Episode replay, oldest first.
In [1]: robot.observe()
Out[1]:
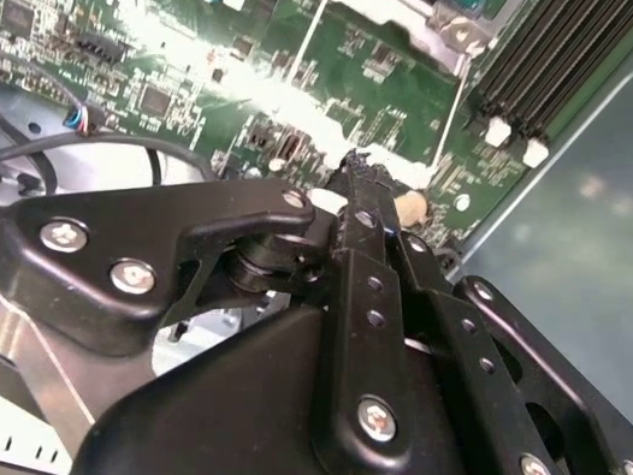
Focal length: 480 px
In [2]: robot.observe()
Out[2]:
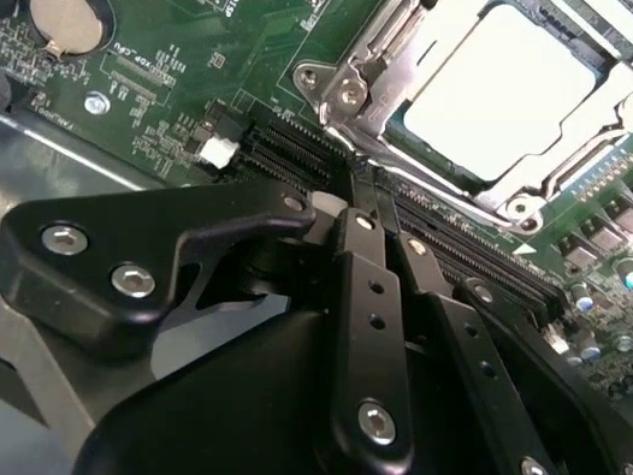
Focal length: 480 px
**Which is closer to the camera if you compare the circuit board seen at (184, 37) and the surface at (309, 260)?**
the surface at (309, 260)

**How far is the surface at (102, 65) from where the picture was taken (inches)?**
approximately 5.7 inches

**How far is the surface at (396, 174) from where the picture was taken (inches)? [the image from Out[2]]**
approximately 6.3 inches

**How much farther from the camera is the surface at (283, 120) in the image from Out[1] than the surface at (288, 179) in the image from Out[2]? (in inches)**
1.7 inches

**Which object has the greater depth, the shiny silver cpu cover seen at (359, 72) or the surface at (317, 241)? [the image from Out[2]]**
the shiny silver cpu cover seen at (359, 72)

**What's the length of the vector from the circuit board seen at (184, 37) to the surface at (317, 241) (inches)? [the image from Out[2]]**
approximately 3.0 inches

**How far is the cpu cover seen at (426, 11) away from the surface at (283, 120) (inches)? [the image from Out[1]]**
approximately 2.9 inches

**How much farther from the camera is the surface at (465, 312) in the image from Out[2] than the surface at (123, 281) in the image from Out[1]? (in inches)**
1.2 inches

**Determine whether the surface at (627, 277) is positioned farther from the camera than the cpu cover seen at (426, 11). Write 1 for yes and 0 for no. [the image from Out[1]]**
1

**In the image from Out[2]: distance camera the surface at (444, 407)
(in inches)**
approximately 3.2 inches

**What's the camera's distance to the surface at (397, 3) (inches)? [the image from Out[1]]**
approximately 6.7 inches

